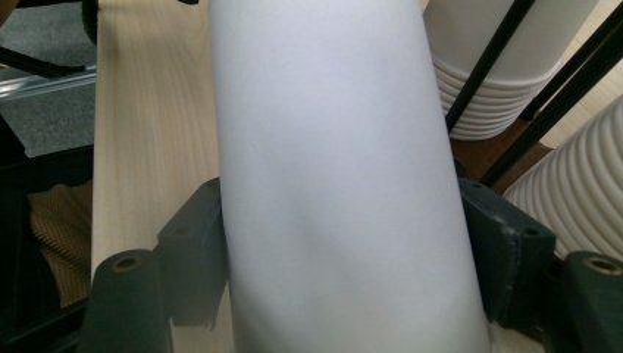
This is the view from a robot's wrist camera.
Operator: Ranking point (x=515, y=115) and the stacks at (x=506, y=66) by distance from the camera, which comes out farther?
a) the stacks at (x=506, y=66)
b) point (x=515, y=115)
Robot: b
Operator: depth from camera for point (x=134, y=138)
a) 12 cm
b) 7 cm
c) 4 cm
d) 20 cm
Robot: d
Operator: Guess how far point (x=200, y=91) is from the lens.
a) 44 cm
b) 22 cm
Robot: b
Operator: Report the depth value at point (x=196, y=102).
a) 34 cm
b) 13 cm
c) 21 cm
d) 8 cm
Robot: c
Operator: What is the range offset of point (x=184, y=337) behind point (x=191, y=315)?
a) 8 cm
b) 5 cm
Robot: a
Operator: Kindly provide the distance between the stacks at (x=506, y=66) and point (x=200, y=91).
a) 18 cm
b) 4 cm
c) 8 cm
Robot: a
